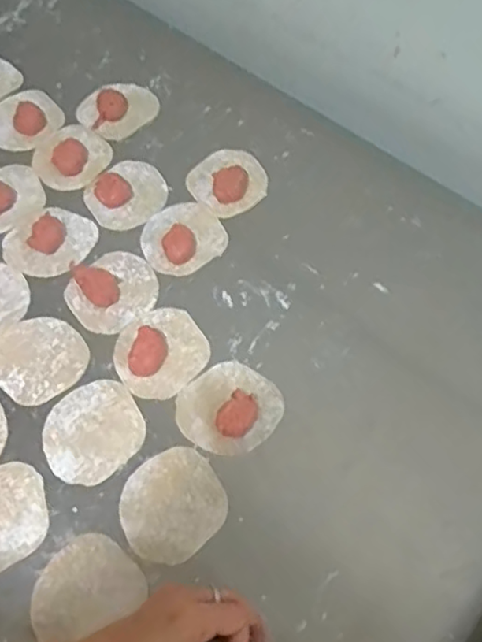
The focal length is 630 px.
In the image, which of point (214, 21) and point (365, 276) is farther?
point (214, 21)

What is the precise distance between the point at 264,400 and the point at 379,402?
103mm

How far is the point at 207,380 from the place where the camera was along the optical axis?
555mm

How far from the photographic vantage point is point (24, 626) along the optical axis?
460mm

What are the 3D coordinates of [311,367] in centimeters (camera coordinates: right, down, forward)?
(6.4, 4.2, 56.8)

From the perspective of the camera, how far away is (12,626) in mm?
460

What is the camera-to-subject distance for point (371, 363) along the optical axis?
57.3 cm

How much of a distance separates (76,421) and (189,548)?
144 millimetres

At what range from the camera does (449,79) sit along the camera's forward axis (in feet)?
2.148

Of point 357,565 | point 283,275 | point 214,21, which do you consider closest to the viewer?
point 357,565

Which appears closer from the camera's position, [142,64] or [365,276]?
[365,276]

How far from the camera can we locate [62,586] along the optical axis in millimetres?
470

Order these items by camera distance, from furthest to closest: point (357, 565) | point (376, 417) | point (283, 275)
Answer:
point (283, 275) > point (376, 417) > point (357, 565)

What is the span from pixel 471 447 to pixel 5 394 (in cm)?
40.7

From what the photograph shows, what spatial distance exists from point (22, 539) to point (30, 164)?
1.283ft

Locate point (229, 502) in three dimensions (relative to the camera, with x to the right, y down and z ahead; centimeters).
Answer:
(-0.9, 14.6, 50.2)

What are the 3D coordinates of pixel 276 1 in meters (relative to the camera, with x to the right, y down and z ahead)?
(0.049, -0.446, 0.885)

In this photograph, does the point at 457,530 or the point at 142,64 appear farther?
the point at 142,64

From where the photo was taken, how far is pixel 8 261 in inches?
24.34

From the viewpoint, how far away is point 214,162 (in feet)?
2.231

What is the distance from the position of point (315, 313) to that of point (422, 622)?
0.899 feet

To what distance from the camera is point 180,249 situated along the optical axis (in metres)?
0.617
